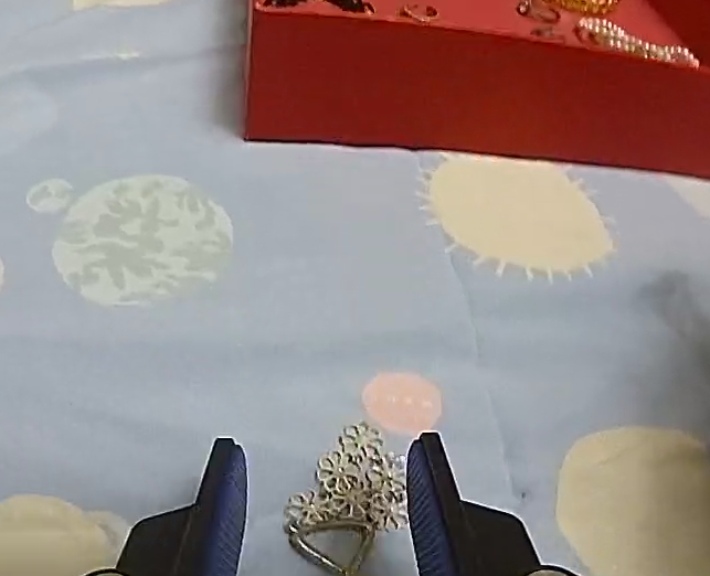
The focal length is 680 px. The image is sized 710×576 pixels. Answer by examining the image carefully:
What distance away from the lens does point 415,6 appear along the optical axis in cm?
30.1

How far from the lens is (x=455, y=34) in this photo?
0.193 meters

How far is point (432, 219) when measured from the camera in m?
0.209

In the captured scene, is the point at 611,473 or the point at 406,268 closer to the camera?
the point at 611,473

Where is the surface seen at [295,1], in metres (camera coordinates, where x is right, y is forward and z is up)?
(-0.025, 0.281, 0.126)

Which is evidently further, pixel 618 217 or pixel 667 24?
pixel 667 24

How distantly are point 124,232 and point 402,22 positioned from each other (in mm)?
101

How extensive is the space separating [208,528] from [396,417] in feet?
0.250

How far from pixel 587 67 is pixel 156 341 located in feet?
0.513

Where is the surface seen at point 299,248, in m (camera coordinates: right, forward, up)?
(-0.016, 0.193, 0.011)

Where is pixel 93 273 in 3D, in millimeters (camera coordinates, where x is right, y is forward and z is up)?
(-71, 177, 4)

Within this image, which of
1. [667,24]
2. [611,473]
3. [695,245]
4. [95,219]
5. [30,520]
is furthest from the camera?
[667,24]

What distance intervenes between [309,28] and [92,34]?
0.116m

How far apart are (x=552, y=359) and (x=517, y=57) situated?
9.3cm

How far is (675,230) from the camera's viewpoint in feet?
0.745

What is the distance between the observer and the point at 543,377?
17.7 cm

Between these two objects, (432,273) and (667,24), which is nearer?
(432,273)

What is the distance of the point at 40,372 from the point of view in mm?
155

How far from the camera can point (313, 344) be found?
0.173m

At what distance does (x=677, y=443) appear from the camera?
169mm

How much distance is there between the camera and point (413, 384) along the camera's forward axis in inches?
6.67

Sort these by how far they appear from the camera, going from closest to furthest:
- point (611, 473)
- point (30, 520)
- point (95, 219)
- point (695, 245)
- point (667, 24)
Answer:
point (30, 520) < point (611, 473) < point (95, 219) < point (695, 245) < point (667, 24)

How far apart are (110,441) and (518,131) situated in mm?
163
